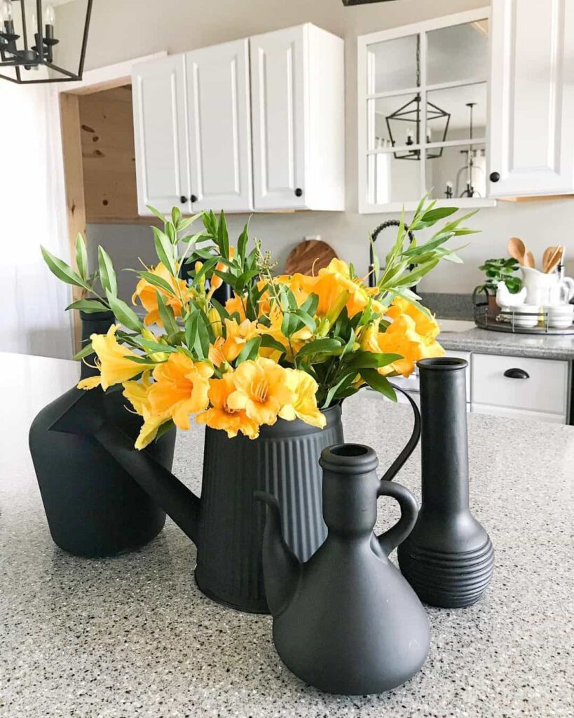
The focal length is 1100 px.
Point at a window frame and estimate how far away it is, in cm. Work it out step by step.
Position in the image: (413, 91)
Opposite edges: (398, 210), (428, 21)
Apparent span = √((428 − 398)² + (210 − 21)²) = 191 px
Actual span ≈ 81.3 cm
Depth = focal length × actual span / apparent span = 1100 × 81.3 / 191 = 468.2 cm
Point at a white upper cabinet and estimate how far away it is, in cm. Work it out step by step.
Position in the image: (243, 125)
Opposite edges: (136, 150), (343, 101)
Apparent span = √((343 − 136)² + (150 − 101)²) = 213 px
Actual span ≈ 91.2 cm
Depth = focal length × actual span / apparent span = 1100 × 91.2 / 213 = 471.0 cm
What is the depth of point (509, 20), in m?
4.039
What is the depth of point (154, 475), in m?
2.346
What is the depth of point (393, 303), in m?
2.310
